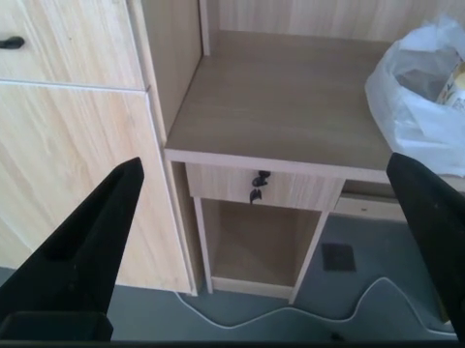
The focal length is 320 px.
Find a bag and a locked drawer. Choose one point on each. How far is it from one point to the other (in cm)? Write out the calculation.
Bag: at (454, 143), depth ≈ 42.5 cm
Locked drawer: at (302, 191), depth ≈ 56.8 cm
Gap across the image ≈ 19.0 cm
Depth gap = 56.8 - 42.5 = 14.3 cm
Straight-line distance = √(gap across the image² + depth gap²) = √(19.0² + 14.3²) = 23.8 cm
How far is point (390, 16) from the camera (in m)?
0.704
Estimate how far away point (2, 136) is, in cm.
52.7
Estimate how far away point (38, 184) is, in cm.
61.5
